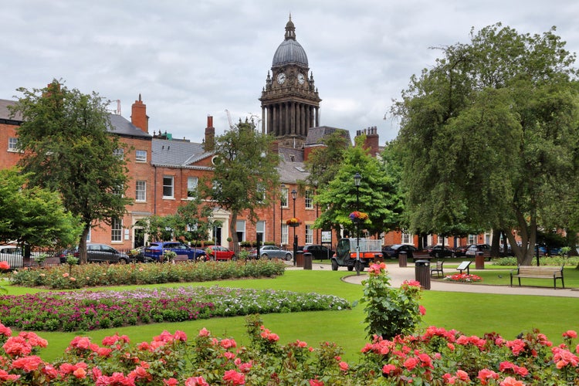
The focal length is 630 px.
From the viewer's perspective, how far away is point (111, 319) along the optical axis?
13852mm

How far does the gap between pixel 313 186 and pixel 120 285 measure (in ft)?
139

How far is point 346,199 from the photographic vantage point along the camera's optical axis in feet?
170

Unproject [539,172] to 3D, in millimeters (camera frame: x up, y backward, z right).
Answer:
(985, -30422, 12025)

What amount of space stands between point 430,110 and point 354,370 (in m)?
22.6

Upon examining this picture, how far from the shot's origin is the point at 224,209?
58812 mm

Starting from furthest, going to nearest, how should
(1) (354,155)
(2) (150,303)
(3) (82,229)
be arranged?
1. (1) (354,155)
2. (3) (82,229)
3. (2) (150,303)

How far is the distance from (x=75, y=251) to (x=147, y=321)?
28.1 meters

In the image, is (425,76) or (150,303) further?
(425,76)

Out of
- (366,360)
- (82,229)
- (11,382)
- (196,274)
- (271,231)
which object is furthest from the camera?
(271,231)

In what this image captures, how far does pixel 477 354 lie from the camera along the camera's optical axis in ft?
23.5

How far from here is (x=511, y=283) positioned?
23.2m

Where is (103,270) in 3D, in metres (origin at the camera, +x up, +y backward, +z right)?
(-2.96, -24.08, -7.10)

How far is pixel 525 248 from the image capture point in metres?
32.7

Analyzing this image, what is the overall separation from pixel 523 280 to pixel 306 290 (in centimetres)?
1125

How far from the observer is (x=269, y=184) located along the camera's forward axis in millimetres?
50438

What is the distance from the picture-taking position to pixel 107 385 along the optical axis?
559 cm

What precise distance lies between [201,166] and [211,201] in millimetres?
7492

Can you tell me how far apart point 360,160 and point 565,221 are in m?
21.6

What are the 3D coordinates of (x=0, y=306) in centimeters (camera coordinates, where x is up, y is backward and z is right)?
(-249, -1393, -637)

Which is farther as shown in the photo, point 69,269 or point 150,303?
point 69,269

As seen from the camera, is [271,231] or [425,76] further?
[271,231]

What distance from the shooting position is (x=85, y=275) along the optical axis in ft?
76.1
